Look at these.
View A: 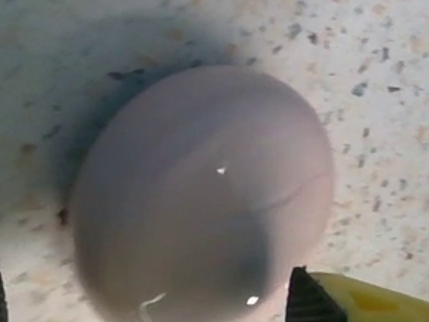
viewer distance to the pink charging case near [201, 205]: 3 inches
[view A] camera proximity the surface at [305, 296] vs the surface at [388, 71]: the surface at [305, 296]
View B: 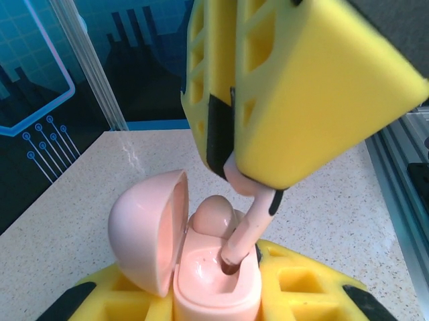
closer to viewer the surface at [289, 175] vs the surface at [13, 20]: the surface at [289, 175]
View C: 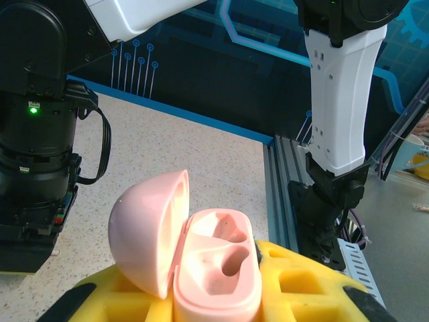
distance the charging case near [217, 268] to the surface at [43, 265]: 12 inches
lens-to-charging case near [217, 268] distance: 3 inches
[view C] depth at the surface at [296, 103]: 27 inches
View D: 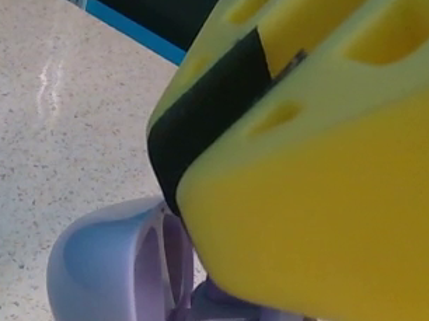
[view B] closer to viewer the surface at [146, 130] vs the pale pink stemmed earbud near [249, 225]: the pale pink stemmed earbud near [249, 225]
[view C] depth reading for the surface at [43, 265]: 11 inches
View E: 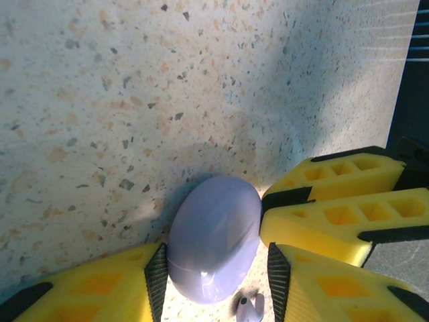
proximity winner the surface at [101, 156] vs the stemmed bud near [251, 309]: the surface at [101, 156]
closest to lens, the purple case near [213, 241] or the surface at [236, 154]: the purple case near [213, 241]
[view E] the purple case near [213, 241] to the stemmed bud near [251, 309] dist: 4 inches
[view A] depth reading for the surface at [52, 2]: 3 inches
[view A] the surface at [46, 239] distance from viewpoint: 4 inches
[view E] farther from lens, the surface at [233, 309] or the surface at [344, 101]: the surface at [344, 101]
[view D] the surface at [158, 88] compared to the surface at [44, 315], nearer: the surface at [44, 315]
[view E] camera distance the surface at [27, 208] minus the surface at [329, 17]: -4 inches
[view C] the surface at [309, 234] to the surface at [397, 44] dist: 19 inches
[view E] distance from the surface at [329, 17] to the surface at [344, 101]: 3 inches
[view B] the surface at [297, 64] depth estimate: 2 inches
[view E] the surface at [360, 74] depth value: 9 inches
